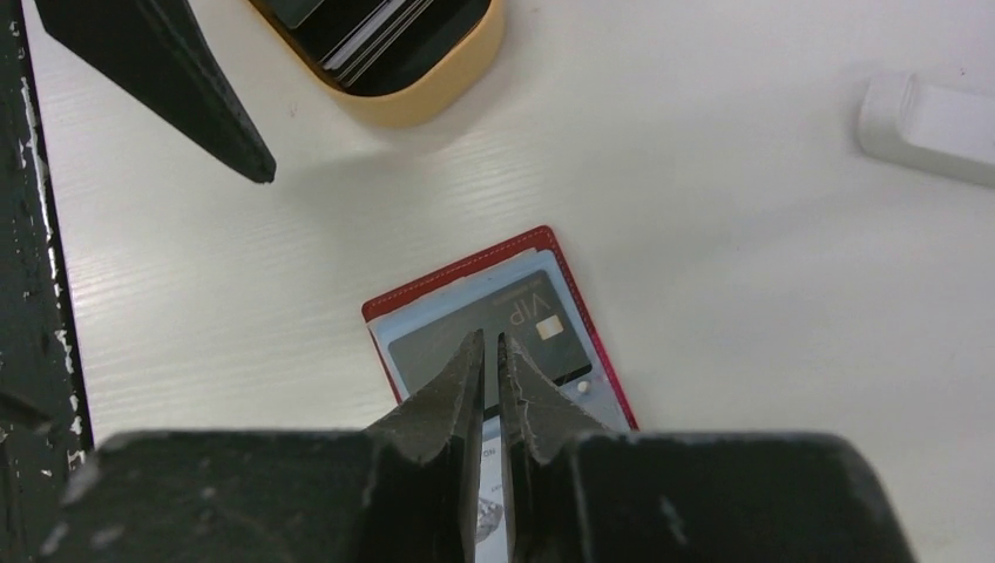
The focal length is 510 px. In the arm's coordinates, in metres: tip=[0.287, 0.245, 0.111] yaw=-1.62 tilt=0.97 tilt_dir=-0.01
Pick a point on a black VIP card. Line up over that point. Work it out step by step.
Black VIP card: pixel (523, 311)
Spot straight below the gripper: (505, 333)
Gap right in the picture ≈ 0.009 m
Gap up in the picture ≈ 0.010 m
Picture right, in the arm's axes = (cos(yaw), sin(yaw)) = (cos(-1.62), sin(-1.62)) = (-0.049, -0.999)
Picture up, in the arm's axes = (-sin(yaw), cos(yaw)) = (0.999, -0.049)
Move = gap right × picture right + gap up × picture up = 0.009 × (-0.049, -0.999) + 0.010 × (0.999, -0.049) = (0.010, -0.009) m
Goal = tip + move = (0.287, 0.245) + (0.010, -0.009) = (0.297, 0.236) m
Length of the move = √(0.010² + (-0.009)²) = 0.013 m
Lined up before the move (within 0.02 m)? 0.013 < 0.02, so yes
